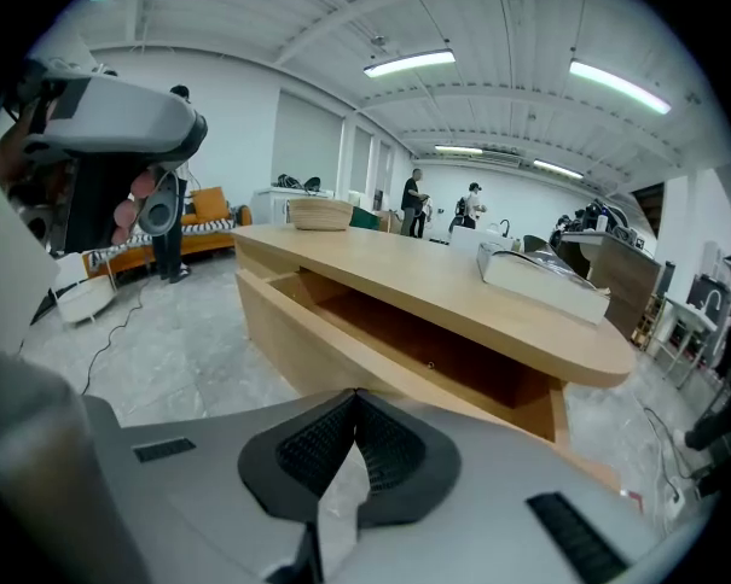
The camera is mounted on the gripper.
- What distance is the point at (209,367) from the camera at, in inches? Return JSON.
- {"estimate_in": 19.4}
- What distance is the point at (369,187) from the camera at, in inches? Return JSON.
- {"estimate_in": 162.0}
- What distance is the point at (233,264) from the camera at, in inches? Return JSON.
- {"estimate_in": 58.3}
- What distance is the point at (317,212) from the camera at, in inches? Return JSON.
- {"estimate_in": 18.8}
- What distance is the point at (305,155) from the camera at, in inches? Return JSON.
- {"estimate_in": 101.7}
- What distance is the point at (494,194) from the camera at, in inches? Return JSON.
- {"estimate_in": 162.7}
